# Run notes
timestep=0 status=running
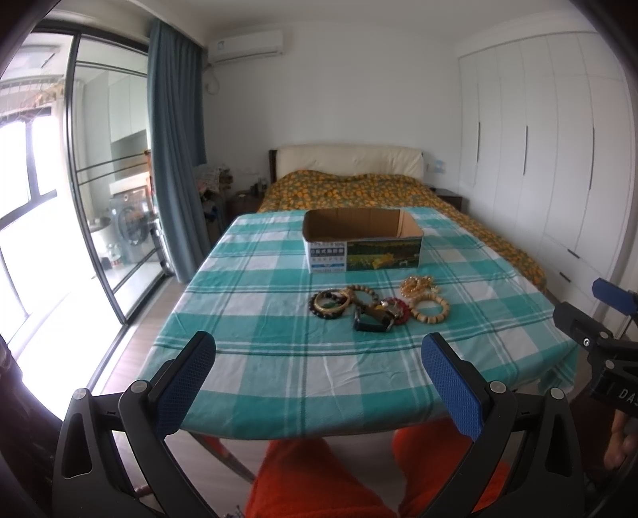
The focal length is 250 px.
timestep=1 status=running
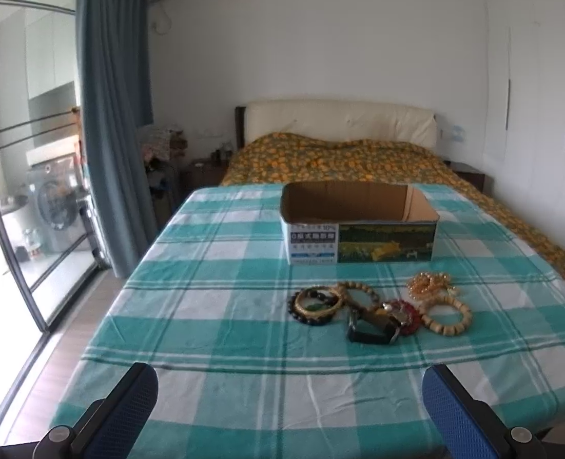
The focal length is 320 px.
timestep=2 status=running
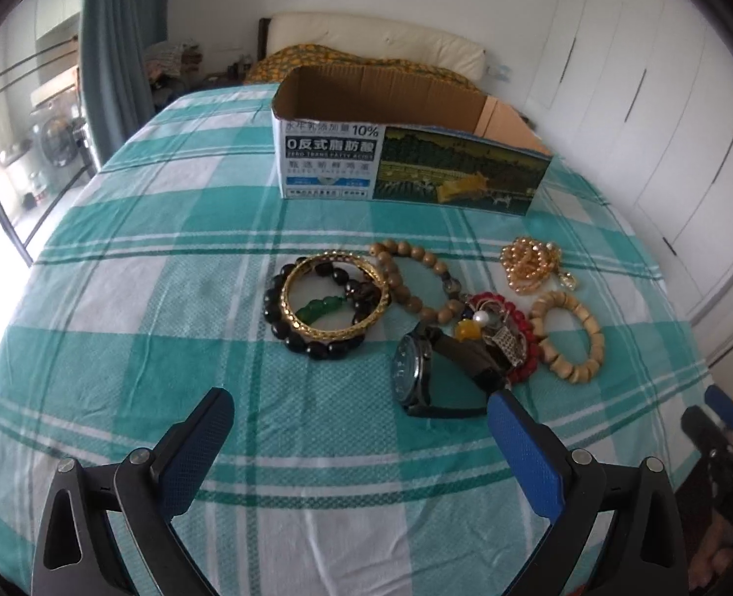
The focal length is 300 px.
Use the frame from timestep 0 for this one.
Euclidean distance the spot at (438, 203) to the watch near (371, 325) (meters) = 2.1
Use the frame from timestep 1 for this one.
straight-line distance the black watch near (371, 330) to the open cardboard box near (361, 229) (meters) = 0.2
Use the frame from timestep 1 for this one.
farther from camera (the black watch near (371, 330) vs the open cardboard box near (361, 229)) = open cardboard box
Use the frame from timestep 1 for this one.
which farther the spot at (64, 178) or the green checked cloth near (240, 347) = spot at (64, 178)
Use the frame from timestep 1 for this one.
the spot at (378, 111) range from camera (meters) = 2.5
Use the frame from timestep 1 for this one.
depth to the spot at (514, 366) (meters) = 0.3
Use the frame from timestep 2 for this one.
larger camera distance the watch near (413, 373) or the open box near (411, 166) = open box
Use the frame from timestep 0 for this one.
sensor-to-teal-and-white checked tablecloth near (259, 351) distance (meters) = 0.4
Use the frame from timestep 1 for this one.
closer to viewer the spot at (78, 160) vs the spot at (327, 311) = spot at (327, 311)
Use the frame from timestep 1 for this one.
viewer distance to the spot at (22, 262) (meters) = 2.2
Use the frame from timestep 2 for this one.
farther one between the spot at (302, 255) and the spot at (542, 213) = spot at (542, 213)
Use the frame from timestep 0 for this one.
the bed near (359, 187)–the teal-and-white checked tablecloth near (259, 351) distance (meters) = 2.2
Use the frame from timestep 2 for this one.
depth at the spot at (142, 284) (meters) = 0.2
